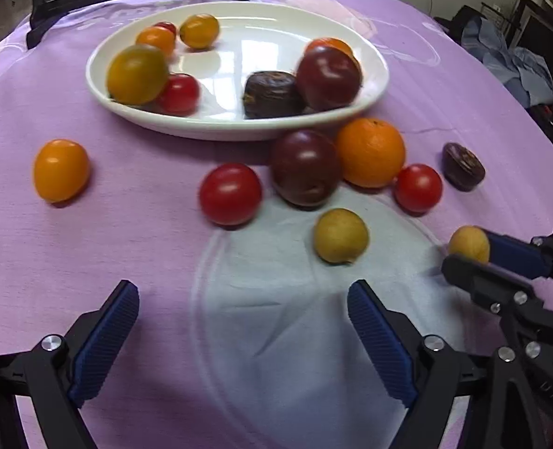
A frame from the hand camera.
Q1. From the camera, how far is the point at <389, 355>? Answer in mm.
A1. The depth of the point at <389, 355> is 80 millimetres.

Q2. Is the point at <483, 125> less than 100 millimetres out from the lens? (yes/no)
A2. No

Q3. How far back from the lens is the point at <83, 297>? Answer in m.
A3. Relative to the camera, the point at <83, 297> sits at a depth of 0.114 metres.

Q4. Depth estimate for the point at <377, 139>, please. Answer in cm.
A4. Relative to the camera, the point at <377, 139> sits at a depth of 15.1 centimetres.

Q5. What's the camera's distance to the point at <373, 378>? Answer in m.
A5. Relative to the camera, the point at <373, 378> sits at a depth of 0.116 metres.

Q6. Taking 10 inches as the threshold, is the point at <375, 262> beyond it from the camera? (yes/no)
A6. No

